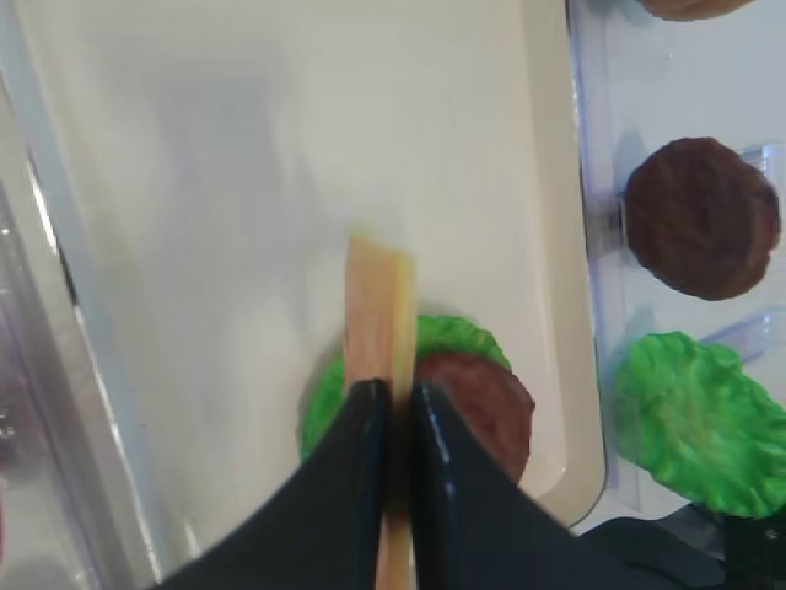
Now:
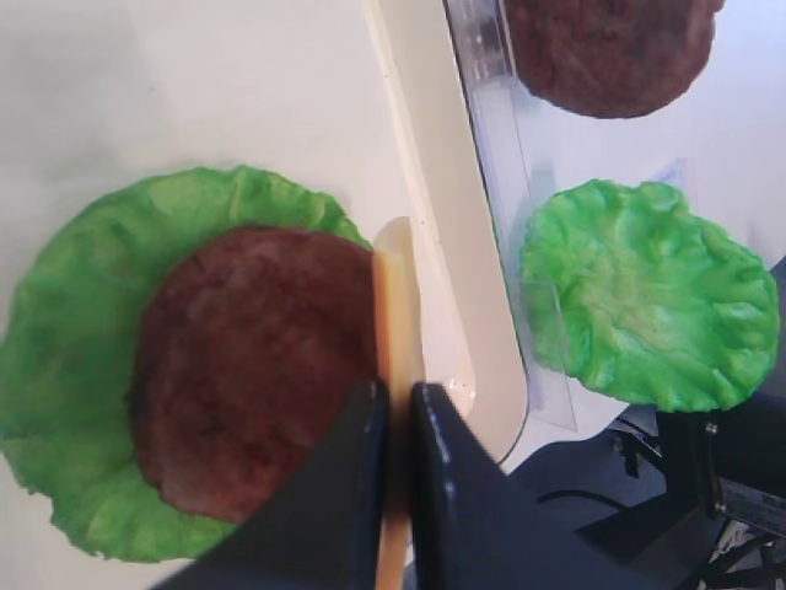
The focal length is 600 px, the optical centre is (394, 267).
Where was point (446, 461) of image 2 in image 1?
on the gripper
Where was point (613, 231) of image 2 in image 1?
[688, 371]
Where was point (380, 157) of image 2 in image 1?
[523, 299]
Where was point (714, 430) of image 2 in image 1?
[772, 536]
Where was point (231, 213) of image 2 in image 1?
[433, 337]
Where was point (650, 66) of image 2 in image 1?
[721, 274]
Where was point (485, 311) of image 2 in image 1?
[582, 411]
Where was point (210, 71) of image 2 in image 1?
[431, 247]
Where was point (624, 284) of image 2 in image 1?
[692, 410]
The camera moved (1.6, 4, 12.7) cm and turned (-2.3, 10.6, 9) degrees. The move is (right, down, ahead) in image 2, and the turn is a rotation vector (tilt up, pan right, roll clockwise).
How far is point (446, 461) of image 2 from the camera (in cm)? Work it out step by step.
Same point in image 1: it moves with the camera, so can't triangulate
Depth ≈ 8.6 cm
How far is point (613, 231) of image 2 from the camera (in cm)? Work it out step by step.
Same point in image 1: (688, 371)
Lens distortion: small
Without the rotation = (688, 371) rotated by (2.3, -10.6, -9) degrees = (569, 305)
Parallax in y = 305 − 231 = 74 px
Pixels from centre = 305 − 267 = 38 px
Depth = (focal length × move down − pixels from centre × move ahead) ÷ parallax = (600 × 4 − 38 × 12.7) ÷ 74 = (2400 − 482.6) ÷ 74 = 1917.4 ÷ 74 = 25.9 cm
